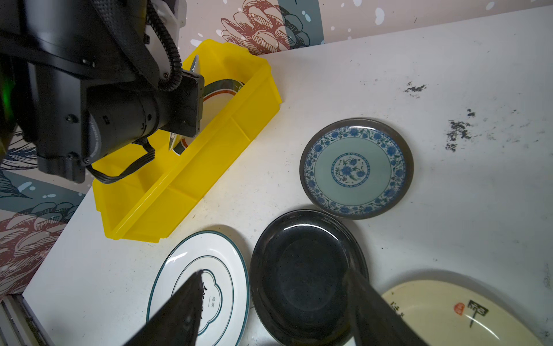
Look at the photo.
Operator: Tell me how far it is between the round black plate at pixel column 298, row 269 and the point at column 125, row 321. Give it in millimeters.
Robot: 320mm.
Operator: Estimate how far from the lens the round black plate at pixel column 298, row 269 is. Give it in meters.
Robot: 0.262m.
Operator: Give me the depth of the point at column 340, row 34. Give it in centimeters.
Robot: 43.1cm.
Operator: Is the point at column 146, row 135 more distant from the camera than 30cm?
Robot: No.
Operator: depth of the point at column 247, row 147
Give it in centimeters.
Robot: 39.5cm.
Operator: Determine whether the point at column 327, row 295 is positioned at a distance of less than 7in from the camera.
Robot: No.
